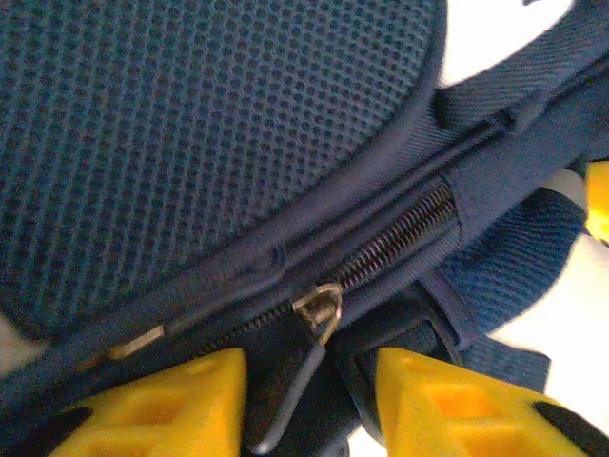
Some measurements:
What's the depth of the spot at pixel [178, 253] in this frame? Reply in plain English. Roughly 3.1 in from the viewpoint.
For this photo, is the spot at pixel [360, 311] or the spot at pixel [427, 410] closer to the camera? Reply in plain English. Closer: the spot at pixel [427, 410]
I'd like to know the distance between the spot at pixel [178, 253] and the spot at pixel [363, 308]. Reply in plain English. I'd say 1.8 in.
